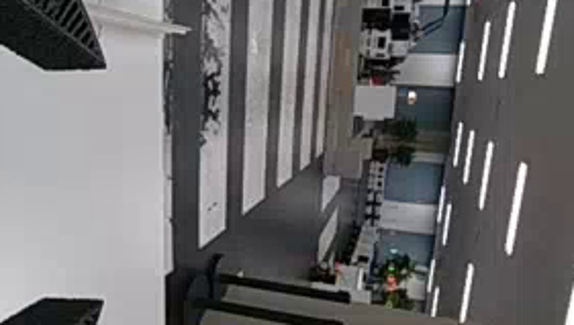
[request] From this vantage point, how far off is the point at (446,56)? Answer in m. Number only.
[reply] 13.31
[request] Work out how far the point at (562,246) is from the camera's viewpoint. Answer in m. Number only.
[reply] 4.31
[request] What is the direct line distance between the point at (156,254) and the point at (242,13)? Answer in m. Number only.
[reply] 2.54
[request] Quick check: how far is the point at (446,56) from the point at (13,260)? Answer in m. Number only.
[reply] 14.16
[request] whether the point at (242,13) is farther from the viewer than the point at (156,254)
[reply] Yes
